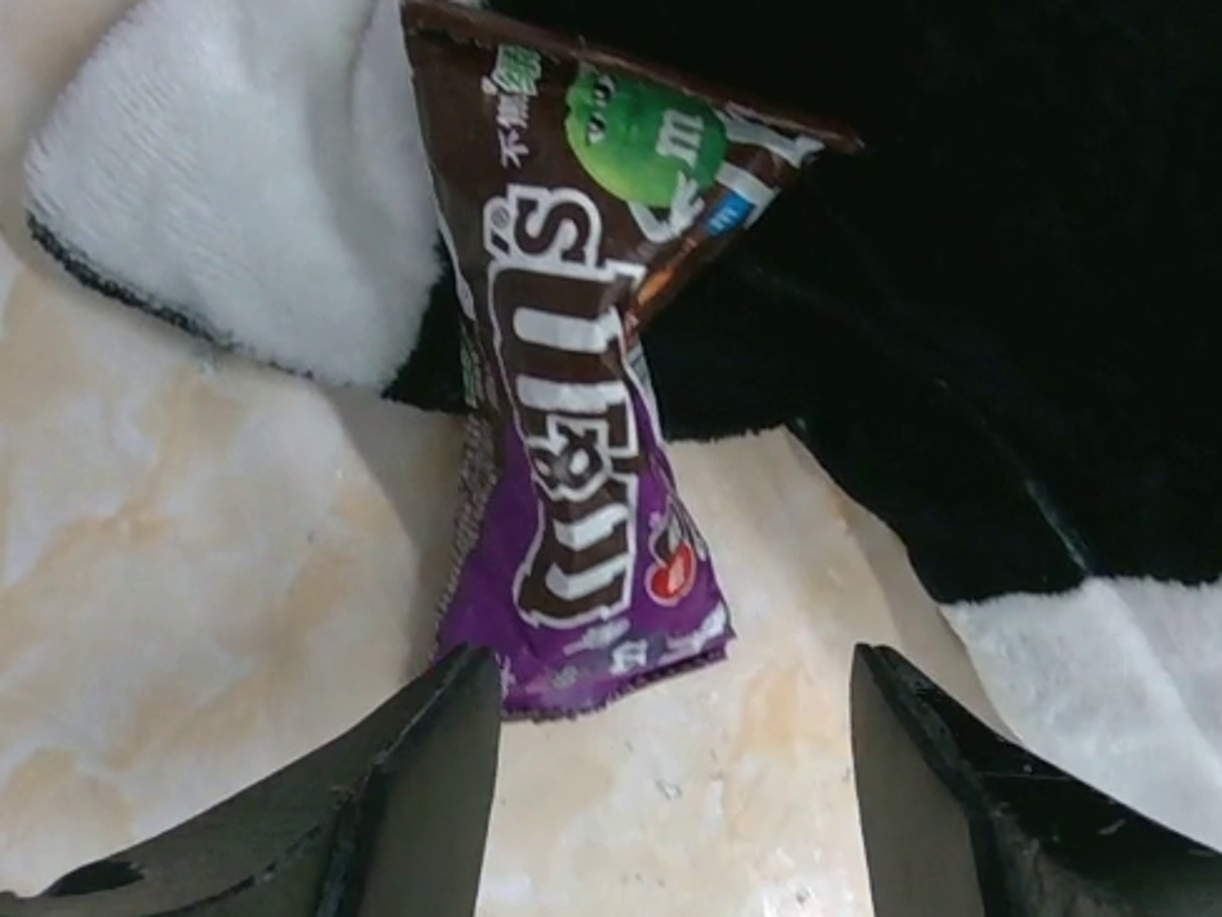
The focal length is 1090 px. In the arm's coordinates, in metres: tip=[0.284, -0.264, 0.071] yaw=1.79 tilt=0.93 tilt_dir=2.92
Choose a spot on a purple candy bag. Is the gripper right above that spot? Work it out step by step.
Purple candy bag: pixel (607, 166)
Where the gripper would land: (573, 643)
Offset right in the picture ≈ -0.010 m, after correcting for the viewing angle (in raw pixels, the point is right of the landing spot)
Offset up in the picture ≈ 0.068 m
Picture right, in the arm's axes = (cos(yaw), sin(yaw)) = (cos(1.79), sin(1.79)) = (-0.217, 0.976)
Picture up, in the arm's axes = (-sin(yaw), cos(yaw)) = (-0.976, -0.217)
Move = offset right · picture right + offset up · picture up = -0.010 · (-0.217, 0.976) + 0.068 · (-0.976, -0.217) = (-0.064, -0.025) m
Goal = tip + move = (0.284, -0.264) + (-0.064, -0.025) = (0.220, -0.289) m
Distance to move = √((-0.064)² + (-0.025)²) = 0.069 m
Lined up (within 0.02 m)? 0.069 ≥ 0.02, so no
